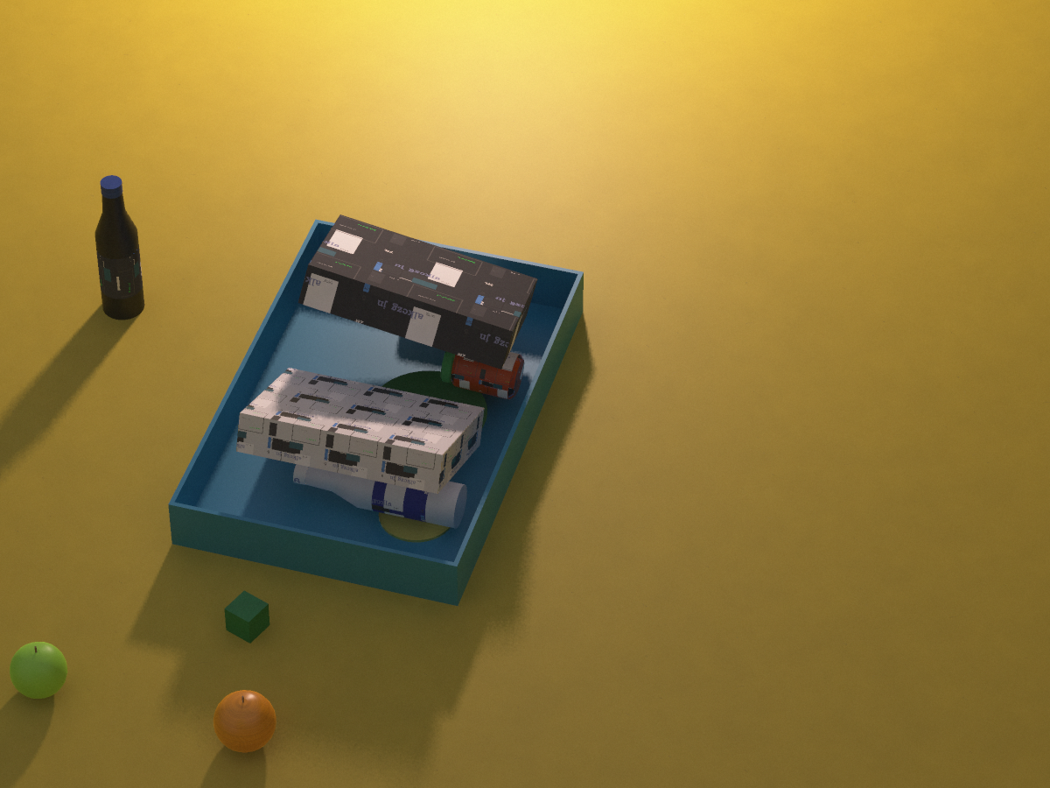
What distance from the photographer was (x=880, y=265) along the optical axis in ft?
17.57

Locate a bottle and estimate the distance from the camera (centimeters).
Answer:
(390, 496), 493.9 centimeters

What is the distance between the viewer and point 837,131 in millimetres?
5575

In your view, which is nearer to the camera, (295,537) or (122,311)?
(295,537)

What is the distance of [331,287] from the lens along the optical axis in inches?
197.91

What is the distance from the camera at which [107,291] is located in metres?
5.24

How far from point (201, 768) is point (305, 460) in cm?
46.8

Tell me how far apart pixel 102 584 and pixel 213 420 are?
28.0 cm

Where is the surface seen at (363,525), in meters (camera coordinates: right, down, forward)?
(-0.217, 0.177, 4.971)

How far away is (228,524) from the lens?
4892mm

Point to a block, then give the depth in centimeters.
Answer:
(247,616), 479.9 centimeters

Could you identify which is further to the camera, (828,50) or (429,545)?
(828,50)

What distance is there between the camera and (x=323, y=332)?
524.9cm

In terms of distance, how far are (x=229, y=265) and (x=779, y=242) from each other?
0.80 m

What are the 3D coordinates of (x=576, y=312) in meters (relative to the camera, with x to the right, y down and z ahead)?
(0.072, -0.116, 5.238)

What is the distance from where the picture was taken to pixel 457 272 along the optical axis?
5129 millimetres

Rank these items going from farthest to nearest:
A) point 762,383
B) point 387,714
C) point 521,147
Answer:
1. point 521,147
2. point 762,383
3. point 387,714

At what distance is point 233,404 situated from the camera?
507.8 cm

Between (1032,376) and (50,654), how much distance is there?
144.1 centimetres
